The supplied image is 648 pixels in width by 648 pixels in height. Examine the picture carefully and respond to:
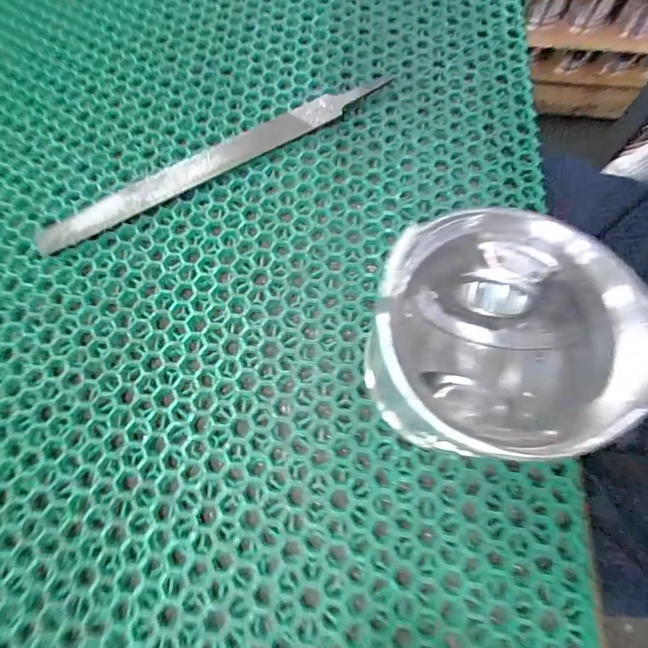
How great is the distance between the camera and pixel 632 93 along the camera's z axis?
93.7cm

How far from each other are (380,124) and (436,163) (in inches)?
1.81

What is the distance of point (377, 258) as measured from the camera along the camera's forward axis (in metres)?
0.223

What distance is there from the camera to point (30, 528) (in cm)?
18.5

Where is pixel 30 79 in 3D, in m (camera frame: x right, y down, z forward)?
(-0.328, -0.272, 0.429)

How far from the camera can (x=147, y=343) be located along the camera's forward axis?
21.4cm

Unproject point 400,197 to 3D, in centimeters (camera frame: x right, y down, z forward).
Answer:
(4.7, -7.7, 23.6)

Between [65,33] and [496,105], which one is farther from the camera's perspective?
[65,33]

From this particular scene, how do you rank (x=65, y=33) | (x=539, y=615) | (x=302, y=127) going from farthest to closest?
(x=65, y=33) > (x=302, y=127) > (x=539, y=615)

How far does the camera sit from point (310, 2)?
0.283m

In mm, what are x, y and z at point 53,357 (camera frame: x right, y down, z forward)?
(-148, 18, 210)

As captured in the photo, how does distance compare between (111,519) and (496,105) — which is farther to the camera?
(496,105)

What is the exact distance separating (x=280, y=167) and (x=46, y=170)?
0.151 m

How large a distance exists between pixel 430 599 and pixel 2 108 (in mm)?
592

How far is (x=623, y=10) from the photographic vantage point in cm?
77.8

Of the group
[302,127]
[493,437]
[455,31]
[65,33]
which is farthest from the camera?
[65,33]

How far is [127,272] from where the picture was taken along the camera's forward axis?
22.4 cm

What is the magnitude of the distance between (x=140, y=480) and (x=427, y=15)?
357 mm

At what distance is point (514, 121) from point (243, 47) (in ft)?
0.632

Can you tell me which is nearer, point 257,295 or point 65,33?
point 257,295

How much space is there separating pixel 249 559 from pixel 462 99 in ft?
0.979

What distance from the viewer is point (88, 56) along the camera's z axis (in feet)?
1.421

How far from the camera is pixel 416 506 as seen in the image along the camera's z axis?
0.600ft
